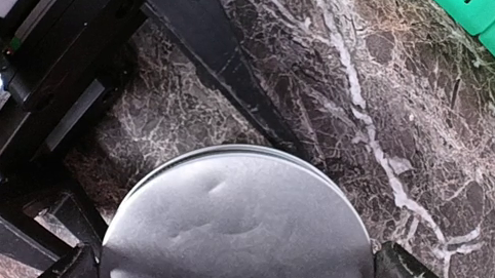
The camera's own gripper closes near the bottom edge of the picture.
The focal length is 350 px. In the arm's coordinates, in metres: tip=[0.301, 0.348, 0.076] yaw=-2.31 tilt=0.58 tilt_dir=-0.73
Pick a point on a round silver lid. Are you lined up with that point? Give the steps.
Round silver lid: at (236, 240)
Where the gripper would land: (235, 266)
Error right in the picture ≈ 0.000 m
Error up in the picture ≈ 0.009 m
Picture right, in the arm's axes = (cos(yaw), sin(yaw)) = (cos(-2.31), sin(-2.31)) = (-0.674, -0.739)
Picture up, in the arm's axes = (-sin(yaw), cos(yaw)) = (0.739, -0.674)
Move = error right × picture right + error up × picture up = 0.000 × (-0.674, -0.739) + 0.009 × (0.739, -0.674) = (0.007, -0.006) m
Target = tip + move = (0.301, 0.348) + (0.007, -0.006) = (0.308, 0.342) m
Distance to move = √(0.007² + (-0.006)²) = 0.009 m
Lined up (within 0.02 m)? 0.009 < 0.02, so yes
